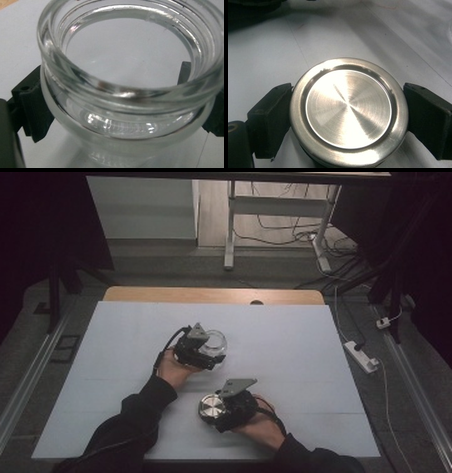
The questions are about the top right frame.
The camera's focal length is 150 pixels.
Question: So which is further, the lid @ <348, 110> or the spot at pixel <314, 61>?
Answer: spot at pixel <314, 61>

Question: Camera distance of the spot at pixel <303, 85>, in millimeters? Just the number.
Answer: 87

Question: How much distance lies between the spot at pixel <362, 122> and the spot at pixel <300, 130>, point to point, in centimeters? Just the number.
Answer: 3.0

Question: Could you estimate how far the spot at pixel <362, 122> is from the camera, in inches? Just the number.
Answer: 3.0

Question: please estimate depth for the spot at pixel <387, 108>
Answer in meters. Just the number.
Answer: 0.081

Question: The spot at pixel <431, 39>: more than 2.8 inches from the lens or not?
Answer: Yes

